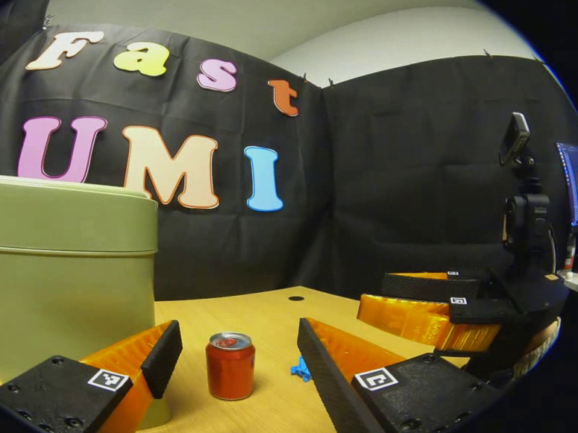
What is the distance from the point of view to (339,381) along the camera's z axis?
71 mm

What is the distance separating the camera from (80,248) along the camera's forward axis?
0.108 m

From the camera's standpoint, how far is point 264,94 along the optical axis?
1007 mm

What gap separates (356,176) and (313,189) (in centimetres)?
22.9

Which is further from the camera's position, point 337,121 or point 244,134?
point 337,121

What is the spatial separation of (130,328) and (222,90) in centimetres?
102.1

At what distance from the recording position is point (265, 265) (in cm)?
92.9

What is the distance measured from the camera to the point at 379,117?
3.428 feet

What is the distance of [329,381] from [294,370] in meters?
0.324

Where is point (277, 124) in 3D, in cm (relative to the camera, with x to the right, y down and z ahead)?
(-3.9, -47.8, 102.7)

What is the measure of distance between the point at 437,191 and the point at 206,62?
1173 mm

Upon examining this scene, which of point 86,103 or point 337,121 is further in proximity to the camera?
point 337,121

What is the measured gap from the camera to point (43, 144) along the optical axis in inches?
15.42

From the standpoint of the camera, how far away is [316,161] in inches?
45.89

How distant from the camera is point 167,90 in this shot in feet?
2.263

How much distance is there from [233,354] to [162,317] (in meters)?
0.435

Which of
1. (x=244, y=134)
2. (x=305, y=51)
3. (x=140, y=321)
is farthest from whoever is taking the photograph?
(x=305, y=51)

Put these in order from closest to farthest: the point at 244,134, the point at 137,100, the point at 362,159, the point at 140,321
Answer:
the point at 140,321, the point at 137,100, the point at 244,134, the point at 362,159

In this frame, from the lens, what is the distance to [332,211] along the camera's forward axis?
47.61 inches

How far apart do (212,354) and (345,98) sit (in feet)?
4.603

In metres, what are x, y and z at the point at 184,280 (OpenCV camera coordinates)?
(-0.338, 0.246, 0.710)

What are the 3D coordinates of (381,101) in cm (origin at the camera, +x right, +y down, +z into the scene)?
(50.6, -65.1, 103.3)

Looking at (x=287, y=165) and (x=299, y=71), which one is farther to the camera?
(x=299, y=71)
